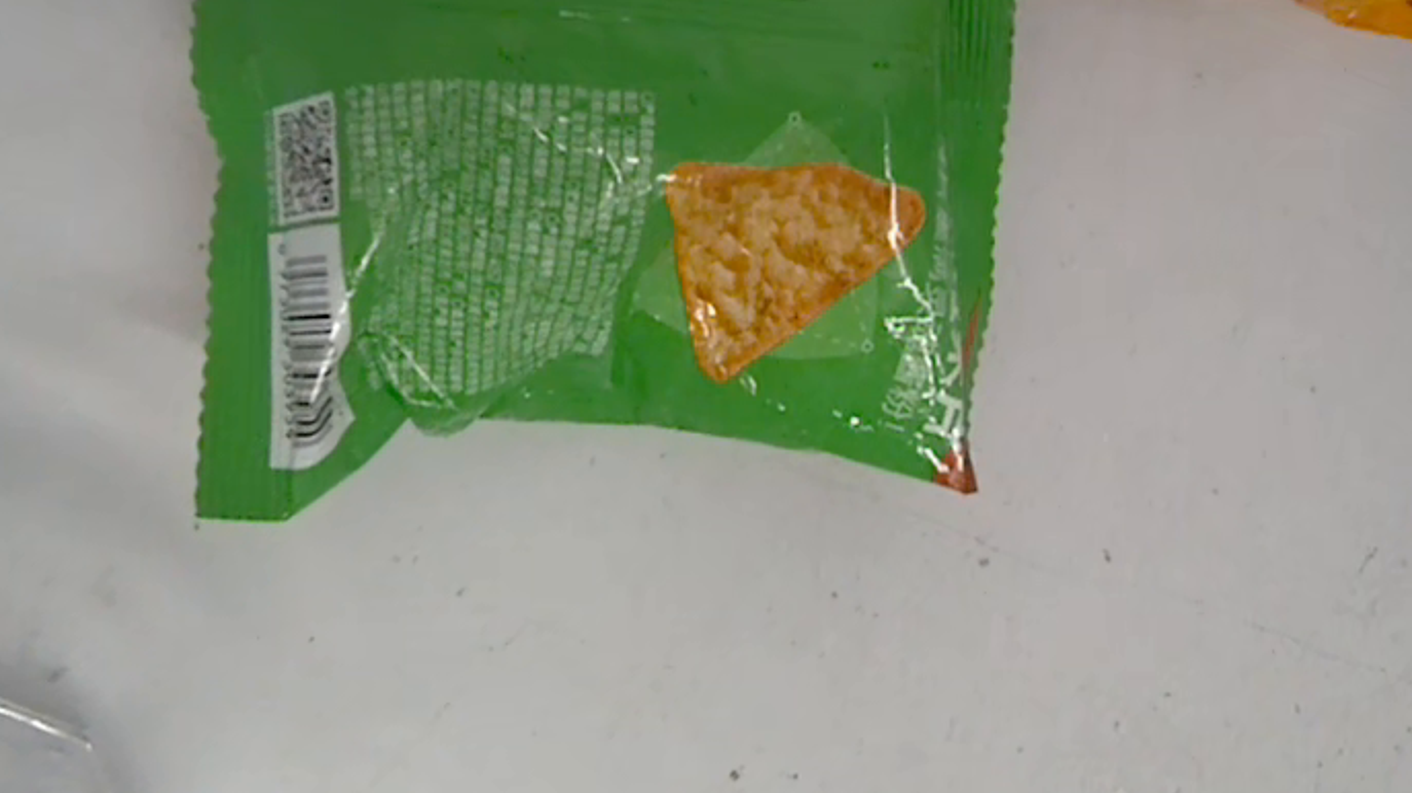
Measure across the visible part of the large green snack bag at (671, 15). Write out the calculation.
Actual span ≈ 13.1 cm
Edge pixels: (198, 36), (1009, 1)
Apparent span = √((1009 − 198)² + (36 − 1)²) = 812 px
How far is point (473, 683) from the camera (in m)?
0.238
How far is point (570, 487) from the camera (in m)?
0.242
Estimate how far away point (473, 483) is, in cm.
23.6
